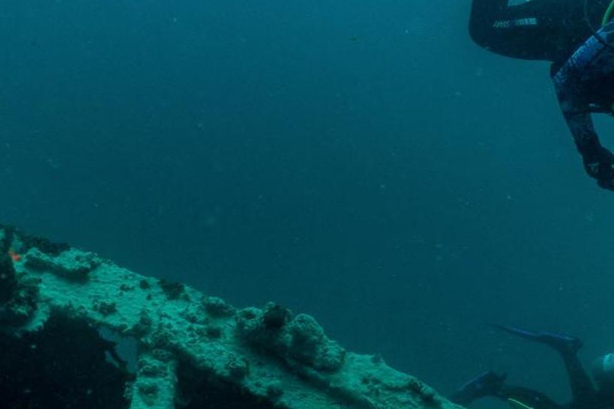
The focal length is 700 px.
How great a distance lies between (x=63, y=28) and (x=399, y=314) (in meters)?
37.3

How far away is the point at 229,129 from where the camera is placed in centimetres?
3848

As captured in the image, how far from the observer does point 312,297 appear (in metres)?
27.5

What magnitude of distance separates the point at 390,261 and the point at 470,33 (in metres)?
26.1

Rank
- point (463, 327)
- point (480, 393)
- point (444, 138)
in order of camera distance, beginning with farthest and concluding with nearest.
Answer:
1. point (444, 138)
2. point (463, 327)
3. point (480, 393)

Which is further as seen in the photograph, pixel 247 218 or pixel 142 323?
pixel 247 218

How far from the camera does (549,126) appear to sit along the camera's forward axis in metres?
56.0

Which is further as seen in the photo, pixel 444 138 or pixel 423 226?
pixel 444 138

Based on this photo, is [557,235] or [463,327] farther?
[557,235]

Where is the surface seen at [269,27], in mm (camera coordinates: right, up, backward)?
(-3141, 14069, -57120)

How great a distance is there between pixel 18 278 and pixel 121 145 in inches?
1181

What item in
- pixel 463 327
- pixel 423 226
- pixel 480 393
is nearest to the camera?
pixel 480 393

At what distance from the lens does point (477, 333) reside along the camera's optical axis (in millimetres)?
28740

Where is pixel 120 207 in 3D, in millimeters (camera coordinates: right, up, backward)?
(-7422, -176, -27368)

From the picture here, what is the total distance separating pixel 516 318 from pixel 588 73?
93.3 ft

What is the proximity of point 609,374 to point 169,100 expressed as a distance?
36737 mm

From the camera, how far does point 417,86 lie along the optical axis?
6099cm

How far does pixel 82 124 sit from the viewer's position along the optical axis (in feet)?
111

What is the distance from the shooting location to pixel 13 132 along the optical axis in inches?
1317

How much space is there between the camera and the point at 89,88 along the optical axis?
4168 cm

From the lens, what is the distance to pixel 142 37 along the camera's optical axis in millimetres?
50410

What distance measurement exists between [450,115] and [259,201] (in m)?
30.5

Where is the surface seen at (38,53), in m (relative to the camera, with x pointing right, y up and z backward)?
(-18.67, 10.38, -48.27)
